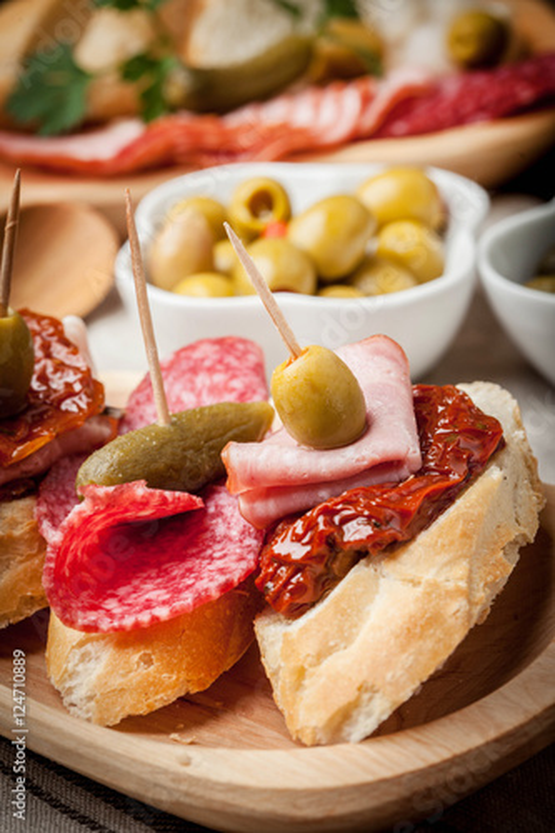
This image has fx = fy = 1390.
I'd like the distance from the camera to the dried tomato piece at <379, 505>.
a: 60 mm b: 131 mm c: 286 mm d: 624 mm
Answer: c
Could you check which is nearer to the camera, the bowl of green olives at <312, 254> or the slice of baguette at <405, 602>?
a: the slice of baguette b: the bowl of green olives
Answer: a
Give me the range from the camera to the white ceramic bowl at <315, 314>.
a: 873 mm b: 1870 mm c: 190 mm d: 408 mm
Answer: d
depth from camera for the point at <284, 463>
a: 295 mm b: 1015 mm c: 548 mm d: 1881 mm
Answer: a
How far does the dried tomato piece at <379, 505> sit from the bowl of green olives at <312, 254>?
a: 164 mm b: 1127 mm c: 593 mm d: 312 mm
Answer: a
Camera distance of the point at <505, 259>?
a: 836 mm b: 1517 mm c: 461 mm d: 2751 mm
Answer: c
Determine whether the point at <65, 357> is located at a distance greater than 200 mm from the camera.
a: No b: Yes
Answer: b
